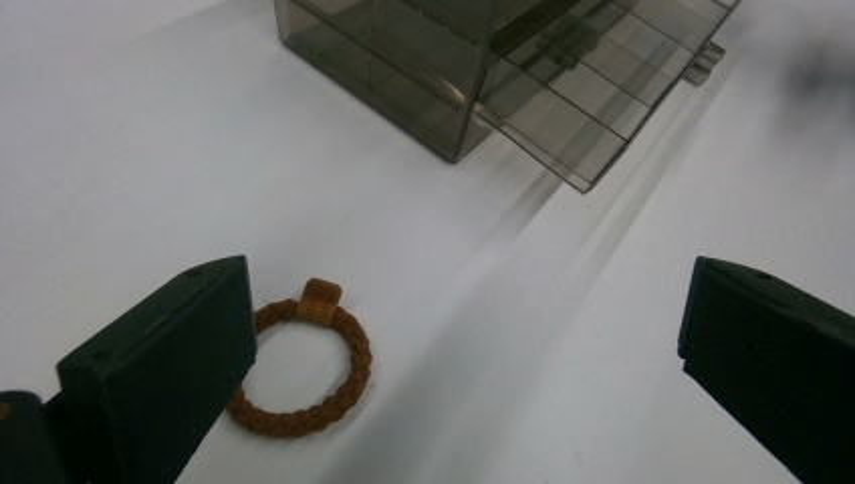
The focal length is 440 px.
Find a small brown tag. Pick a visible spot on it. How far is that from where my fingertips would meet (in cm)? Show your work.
Where the fingertips would meet: at (465, 271), depth ≈ 11.4 cm
Small brown tag: at (321, 293), depth ≈ 17.0 cm
Forward = object depth − fingertip depth = 17.0 − 11.4 = 5.6 cm
Right of the fingertips ≈ -5.1 cm
Down from the fingertips ≈ 1.2 cm
Total distance = √(forward² + right² + down²) = √(5.6² + (-5.1)² + 1.2²) = 7.7 cm
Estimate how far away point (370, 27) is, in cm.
20.4
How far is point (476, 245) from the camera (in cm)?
20.9
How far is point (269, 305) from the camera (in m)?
0.172
